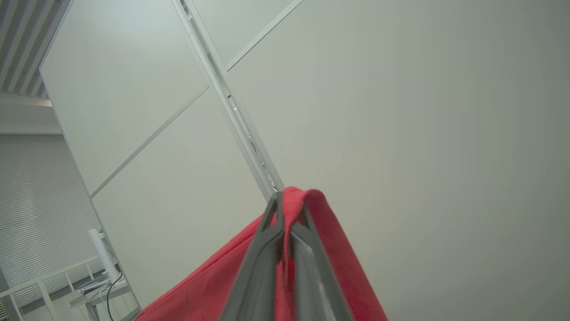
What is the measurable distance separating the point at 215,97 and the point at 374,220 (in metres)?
0.607

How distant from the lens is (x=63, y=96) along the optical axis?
3.693 feet

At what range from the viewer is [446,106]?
18.74 inches

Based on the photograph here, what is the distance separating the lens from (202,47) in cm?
74.6

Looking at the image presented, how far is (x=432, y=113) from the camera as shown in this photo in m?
0.490

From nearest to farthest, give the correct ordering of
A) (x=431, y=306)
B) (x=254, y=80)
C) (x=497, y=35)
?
(x=497, y=35)
(x=431, y=306)
(x=254, y=80)

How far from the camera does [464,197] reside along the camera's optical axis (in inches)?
18.72

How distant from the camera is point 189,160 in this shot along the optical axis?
80.5 cm

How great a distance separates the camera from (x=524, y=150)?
418mm

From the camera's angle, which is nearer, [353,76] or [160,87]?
[353,76]

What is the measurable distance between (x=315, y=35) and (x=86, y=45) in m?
1.120

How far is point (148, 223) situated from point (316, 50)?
954 mm

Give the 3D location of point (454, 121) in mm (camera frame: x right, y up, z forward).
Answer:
(371, 84, 471)

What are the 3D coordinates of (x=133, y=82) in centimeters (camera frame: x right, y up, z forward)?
(-61.0, 31.4, 87.5)

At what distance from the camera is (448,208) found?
1.616 feet

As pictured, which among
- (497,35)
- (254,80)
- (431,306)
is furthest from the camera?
(254,80)

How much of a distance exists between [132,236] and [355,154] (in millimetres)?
1063

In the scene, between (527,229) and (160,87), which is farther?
(160,87)

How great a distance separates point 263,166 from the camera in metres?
0.693

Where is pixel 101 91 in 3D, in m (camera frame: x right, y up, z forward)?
(-0.831, 0.312, 0.974)

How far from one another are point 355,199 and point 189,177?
1.931ft

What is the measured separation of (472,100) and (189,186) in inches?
34.07
